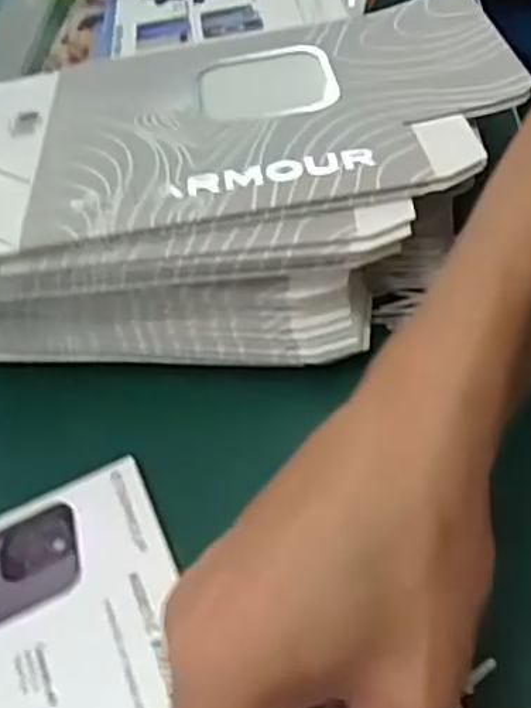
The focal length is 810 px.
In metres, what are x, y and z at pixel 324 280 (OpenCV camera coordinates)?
(0.023, -0.029, 0.316)

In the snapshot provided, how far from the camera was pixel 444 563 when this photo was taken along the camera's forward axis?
20.2 centimetres

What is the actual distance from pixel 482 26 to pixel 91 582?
302 millimetres

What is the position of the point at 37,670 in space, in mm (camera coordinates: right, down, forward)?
(-73, 101, 283)

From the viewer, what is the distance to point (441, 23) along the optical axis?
389 mm

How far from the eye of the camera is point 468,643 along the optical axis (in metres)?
0.20

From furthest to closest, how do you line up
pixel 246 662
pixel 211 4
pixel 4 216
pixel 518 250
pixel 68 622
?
pixel 211 4, pixel 4 216, pixel 68 622, pixel 518 250, pixel 246 662

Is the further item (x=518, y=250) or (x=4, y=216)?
(x=4, y=216)

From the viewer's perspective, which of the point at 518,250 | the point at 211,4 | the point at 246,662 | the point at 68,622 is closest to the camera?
the point at 246,662

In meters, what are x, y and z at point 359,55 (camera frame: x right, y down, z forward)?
(0.047, -0.150, 0.392)

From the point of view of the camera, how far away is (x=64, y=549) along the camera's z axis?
1.006ft

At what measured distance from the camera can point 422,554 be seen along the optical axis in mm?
201

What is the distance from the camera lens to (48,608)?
0.965ft

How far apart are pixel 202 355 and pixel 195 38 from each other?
0.630 feet

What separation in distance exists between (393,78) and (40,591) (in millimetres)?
262

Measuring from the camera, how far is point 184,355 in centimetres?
33.7

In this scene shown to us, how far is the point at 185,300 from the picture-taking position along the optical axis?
0.34m

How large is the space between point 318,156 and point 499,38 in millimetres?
120

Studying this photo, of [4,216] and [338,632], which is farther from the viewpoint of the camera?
[4,216]

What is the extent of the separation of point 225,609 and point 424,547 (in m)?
0.05

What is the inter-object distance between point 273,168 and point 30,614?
18.4 centimetres

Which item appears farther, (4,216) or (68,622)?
(4,216)

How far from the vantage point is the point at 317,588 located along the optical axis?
197mm
